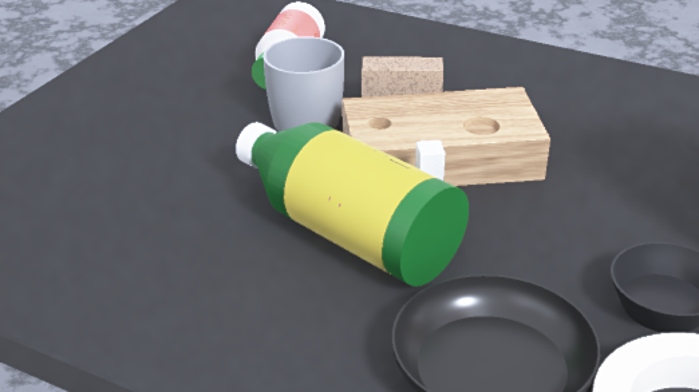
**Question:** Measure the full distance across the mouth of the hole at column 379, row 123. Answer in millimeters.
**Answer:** 17

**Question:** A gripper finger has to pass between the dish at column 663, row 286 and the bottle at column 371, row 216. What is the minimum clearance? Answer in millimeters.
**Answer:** 93

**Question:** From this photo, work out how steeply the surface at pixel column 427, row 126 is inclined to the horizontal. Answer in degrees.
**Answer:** 0

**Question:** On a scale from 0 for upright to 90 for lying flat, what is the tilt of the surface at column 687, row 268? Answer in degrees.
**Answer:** 25

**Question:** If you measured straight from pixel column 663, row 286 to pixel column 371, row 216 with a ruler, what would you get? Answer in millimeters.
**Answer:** 188

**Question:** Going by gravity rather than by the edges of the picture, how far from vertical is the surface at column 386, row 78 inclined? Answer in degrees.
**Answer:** 0

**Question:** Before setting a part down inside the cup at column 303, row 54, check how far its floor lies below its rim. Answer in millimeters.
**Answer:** 54

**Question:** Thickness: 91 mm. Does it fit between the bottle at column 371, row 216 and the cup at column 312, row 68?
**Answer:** nope

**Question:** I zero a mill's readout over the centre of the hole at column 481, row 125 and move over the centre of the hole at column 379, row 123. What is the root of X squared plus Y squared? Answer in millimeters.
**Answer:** 74

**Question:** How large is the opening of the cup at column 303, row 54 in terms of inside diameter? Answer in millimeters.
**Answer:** 58

